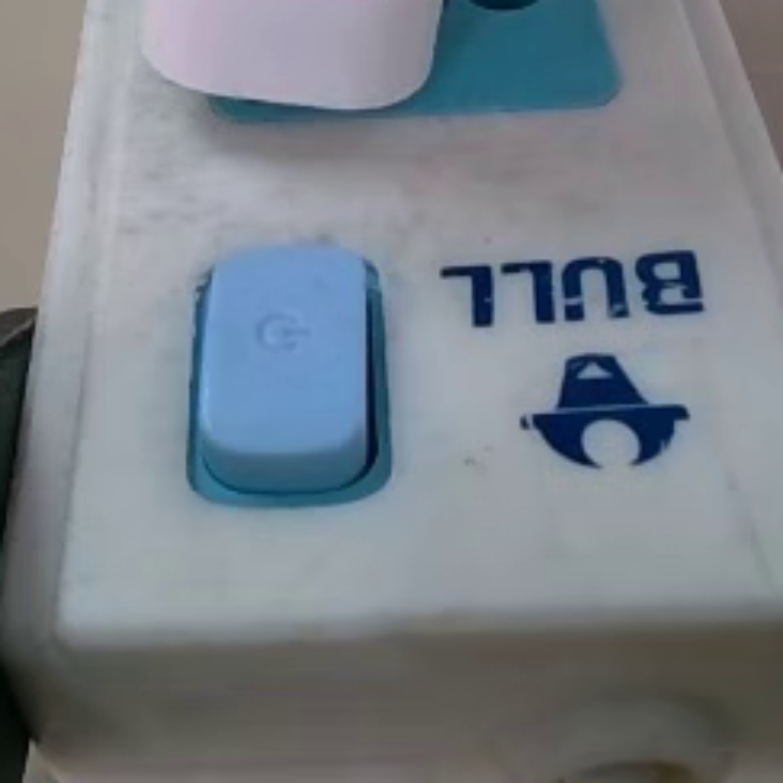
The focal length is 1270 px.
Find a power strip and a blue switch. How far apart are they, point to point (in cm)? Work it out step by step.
Power strip: at (438, 431), depth ≈ 7.9 cm
Blue switch: at (280, 370), depth ≈ 7.9 cm
Offset in the image plane ≈ 1.1 cm
Depth offset = 7.9 − 7.9 = 0.0 cm
Straight-line distance = √(offset in the image plane² + depth offset²) = √(1.1² + 0.0²) = 1.1 cm
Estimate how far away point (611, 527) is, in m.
0.07
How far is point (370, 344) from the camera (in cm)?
8.3
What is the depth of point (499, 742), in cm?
7.8
